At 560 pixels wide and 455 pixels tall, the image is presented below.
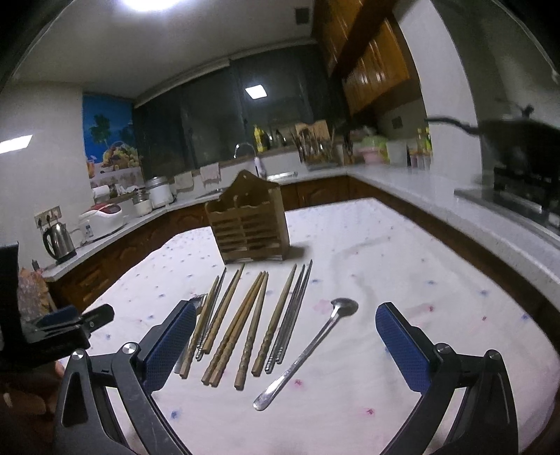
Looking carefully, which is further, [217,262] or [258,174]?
[258,174]

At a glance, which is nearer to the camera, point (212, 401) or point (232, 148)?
point (212, 401)

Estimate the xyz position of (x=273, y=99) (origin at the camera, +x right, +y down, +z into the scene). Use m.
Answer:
(-0.111, -1.411, 1.822)

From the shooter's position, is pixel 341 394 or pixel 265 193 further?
pixel 265 193

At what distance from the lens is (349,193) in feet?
4.62

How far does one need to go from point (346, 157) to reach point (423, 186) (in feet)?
4.08

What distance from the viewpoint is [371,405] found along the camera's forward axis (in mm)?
128

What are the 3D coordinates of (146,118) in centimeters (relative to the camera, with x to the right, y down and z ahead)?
(-167.2, -148.2, 189.9)

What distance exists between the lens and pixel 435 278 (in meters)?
0.25

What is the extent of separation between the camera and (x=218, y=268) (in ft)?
1.45

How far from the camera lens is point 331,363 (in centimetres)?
18.4

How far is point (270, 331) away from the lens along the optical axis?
0.24 meters

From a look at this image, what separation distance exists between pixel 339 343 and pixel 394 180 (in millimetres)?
717

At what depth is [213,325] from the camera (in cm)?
27.1

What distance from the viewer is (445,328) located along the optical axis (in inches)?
6.77

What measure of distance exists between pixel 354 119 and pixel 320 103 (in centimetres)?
36.8

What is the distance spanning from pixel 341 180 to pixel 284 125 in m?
0.96
